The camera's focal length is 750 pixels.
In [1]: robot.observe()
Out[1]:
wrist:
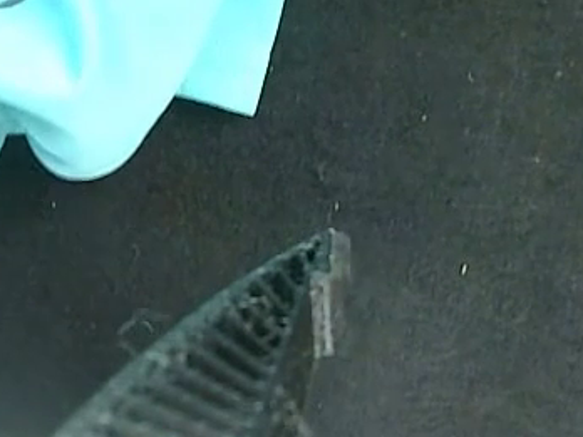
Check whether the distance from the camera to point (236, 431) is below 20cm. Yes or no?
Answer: Yes
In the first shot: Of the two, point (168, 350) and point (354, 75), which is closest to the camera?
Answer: Point (168, 350)
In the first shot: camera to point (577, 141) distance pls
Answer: 20.4cm
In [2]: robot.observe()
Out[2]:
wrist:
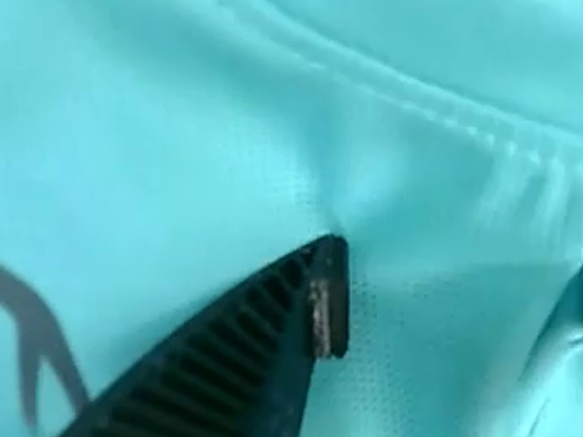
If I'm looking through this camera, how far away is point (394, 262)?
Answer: 12.9cm
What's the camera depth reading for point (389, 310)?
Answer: 13.1cm
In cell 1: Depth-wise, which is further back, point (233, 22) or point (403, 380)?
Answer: Point (403, 380)
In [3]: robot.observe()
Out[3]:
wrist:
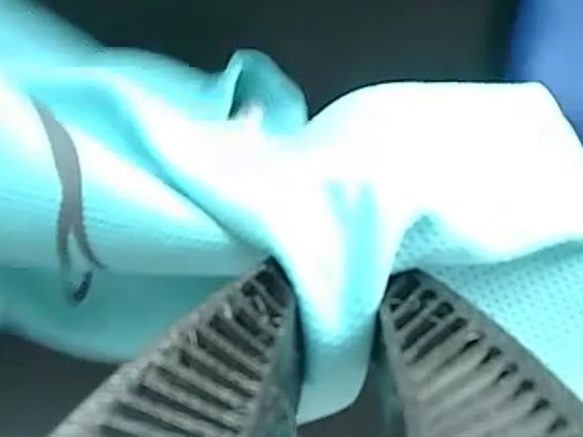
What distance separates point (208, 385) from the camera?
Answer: 10.0cm
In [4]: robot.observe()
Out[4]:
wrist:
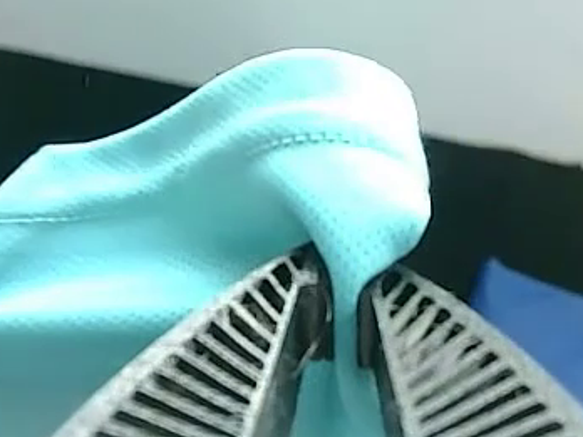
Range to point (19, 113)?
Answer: 48.9cm
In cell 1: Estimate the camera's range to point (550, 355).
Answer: 23.0cm
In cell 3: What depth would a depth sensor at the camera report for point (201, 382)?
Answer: 10.1cm
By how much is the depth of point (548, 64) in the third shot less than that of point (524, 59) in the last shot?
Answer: 17.4cm
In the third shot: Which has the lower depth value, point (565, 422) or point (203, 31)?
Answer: Point (565, 422)
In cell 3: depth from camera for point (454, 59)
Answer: 31.5cm
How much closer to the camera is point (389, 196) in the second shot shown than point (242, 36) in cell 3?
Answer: 19.7cm
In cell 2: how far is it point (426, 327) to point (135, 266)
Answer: 5.0cm
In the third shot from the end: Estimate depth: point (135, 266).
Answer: 13.4cm
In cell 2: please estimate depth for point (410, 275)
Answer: 12.9cm
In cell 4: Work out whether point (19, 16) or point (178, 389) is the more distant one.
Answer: Point (19, 16)
